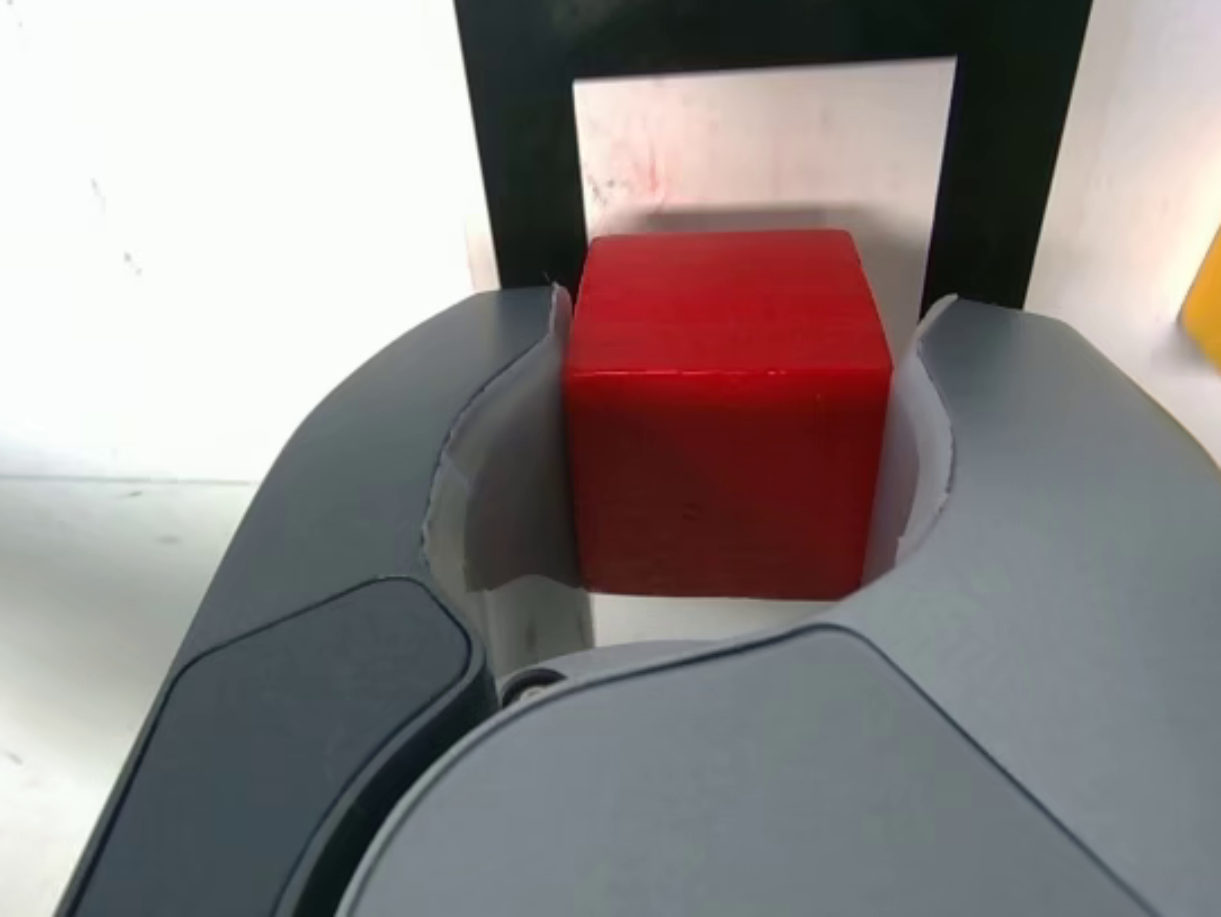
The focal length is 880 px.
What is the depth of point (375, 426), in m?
0.09
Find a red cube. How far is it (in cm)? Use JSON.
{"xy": [726, 366], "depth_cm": 10.6}
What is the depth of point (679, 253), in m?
0.13
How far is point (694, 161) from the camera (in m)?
0.15
